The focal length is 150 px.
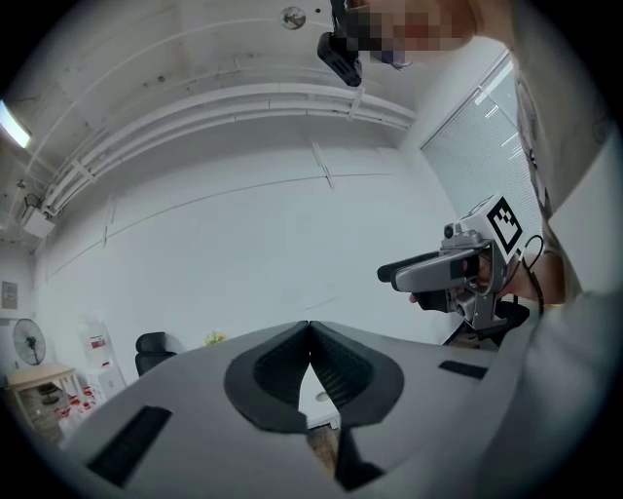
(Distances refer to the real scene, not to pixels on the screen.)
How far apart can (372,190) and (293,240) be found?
2.967 ft

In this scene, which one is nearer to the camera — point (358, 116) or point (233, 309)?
point (233, 309)

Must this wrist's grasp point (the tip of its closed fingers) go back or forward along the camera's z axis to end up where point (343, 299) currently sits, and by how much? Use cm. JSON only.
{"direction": "forward", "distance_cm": 91.9}

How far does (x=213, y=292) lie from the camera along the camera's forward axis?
2.934 ft

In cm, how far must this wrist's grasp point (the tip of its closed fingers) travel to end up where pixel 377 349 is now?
5.4

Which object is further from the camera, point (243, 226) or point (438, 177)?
point (438, 177)

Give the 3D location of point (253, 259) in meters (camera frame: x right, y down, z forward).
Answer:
(-0.403, 0.074, 0.991)

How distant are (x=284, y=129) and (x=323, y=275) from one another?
155.3 centimetres

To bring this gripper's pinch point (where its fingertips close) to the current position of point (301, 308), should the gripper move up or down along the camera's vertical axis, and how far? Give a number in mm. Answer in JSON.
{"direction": "down", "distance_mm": 357}

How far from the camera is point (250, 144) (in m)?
1.20

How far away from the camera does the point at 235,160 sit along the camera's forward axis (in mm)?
1133

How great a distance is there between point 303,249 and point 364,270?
50.5 centimetres

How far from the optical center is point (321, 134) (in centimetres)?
137.1

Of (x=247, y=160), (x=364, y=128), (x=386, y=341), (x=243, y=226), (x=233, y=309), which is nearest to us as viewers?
(x=386, y=341)

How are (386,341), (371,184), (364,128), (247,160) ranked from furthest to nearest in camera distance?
(364,128)
(371,184)
(247,160)
(386,341)

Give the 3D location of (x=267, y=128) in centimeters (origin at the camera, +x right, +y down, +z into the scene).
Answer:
(-46.9, -130.3, 127.9)

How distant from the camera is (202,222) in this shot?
38.44 inches

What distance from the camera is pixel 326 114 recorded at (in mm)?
1049

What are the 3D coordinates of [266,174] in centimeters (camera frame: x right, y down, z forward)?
(-38.1, -63.6, 114.7)

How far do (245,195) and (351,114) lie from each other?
1.24 m

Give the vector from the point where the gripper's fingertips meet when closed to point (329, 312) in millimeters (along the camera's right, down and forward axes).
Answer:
(125, 398, 885)

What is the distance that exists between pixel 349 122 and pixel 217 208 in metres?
1.88

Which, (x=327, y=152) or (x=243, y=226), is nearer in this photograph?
(x=243, y=226)

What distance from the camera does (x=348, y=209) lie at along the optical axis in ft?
3.94

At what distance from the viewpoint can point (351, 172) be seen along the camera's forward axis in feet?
4.28

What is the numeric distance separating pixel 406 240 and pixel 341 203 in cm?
71.3

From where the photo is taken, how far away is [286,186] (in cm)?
115.2
